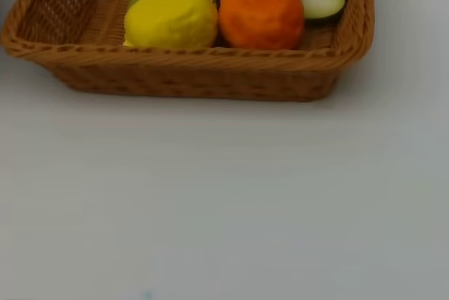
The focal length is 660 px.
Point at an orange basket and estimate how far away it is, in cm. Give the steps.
Location: (194, 68)
Endpoints: (11, 10), (374, 17)
Span in pixels = √((374 - 11)² + (17 - 10)²) = 363 px
True span ≈ 29.6 cm
Depth = focal length · true span / span in pixels = 660 · 29.6 / 363 = 53.8 cm
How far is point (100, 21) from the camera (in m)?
0.629
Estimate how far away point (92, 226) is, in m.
0.479
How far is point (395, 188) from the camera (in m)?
0.493
